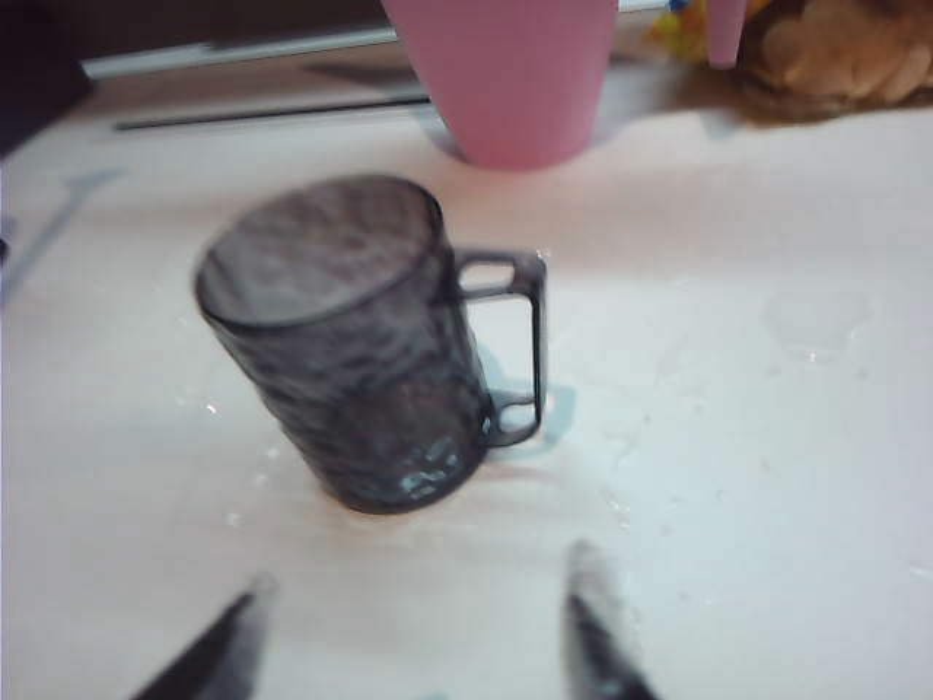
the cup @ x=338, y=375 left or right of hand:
Left
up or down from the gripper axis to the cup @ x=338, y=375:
Down
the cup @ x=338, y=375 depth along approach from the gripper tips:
0.092 m
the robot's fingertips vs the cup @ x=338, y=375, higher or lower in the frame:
Lower
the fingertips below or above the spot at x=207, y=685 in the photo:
Above
